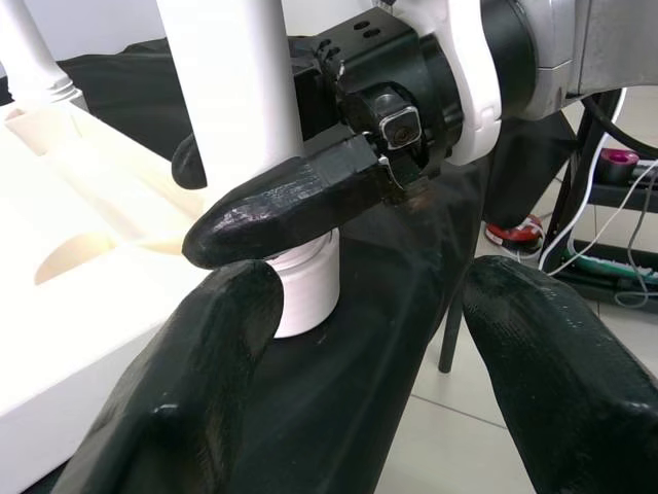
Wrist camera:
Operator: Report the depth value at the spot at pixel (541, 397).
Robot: Approximately 2.6 inches.
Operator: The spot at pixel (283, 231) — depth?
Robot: Approximately 4.4 inches.
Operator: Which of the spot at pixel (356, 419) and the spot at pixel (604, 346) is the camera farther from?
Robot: The spot at pixel (356, 419).
